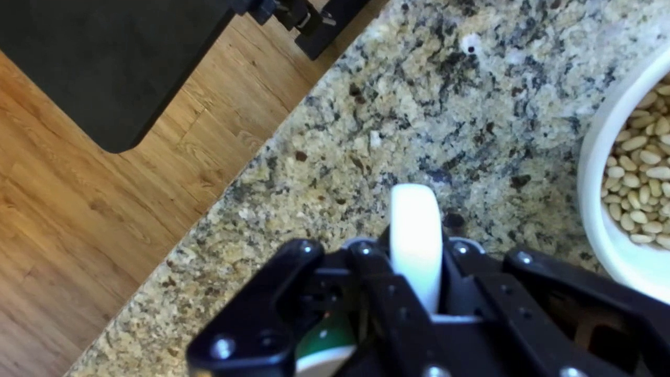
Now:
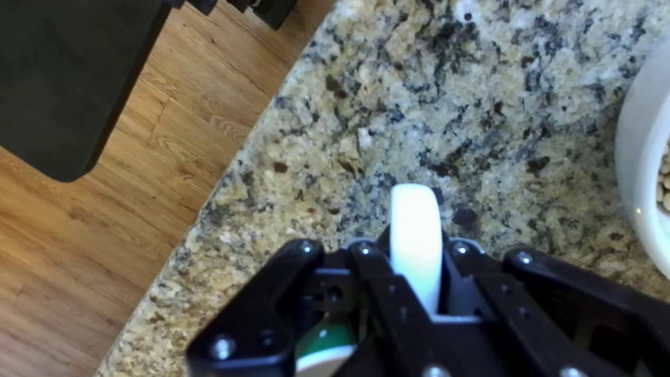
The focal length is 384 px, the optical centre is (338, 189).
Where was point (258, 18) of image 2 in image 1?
[298, 48]
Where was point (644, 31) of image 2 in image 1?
[613, 78]
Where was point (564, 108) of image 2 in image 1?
[545, 134]
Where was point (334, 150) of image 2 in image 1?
[348, 146]
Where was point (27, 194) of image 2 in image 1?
[55, 180]
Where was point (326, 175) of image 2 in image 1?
[338, 168]
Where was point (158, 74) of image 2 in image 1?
[198, 85]
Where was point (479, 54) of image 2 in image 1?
[477, 81]
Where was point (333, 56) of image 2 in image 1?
[358, 68]
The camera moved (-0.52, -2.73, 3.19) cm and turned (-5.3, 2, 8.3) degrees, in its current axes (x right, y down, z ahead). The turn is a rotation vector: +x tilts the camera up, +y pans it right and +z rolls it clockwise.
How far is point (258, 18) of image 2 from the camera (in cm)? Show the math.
Same point in image 1: (298, 48)
Lens distortion: small
With the camera's turn undone = (298, 48) rotated by (5.3, -2, -8.3) degrees = (259, 14)
Disparity in y = 14 - 18 = -4 px, too small to triangulate
Depth ~ 99.9 cm
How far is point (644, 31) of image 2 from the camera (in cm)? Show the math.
Same point in image 1: (613, 78)
Lens distortion: small
With the camera's turn undone = (613, 78) rotated by (5.3, -2, -8.3) degrees = (581, 3)
Disparity in x = 581 - 644 = -63 px
Pixels from centre = 581 - 338 = 243 px
Depth = (focal length * move right - pixels from centre * move ahead) / disparity = (384 * (-0.52) - 243 * 3.19) / (-63) = (-199.68 - 775.17) / (-63) = -974.85 / (-63) = 15.5 cm
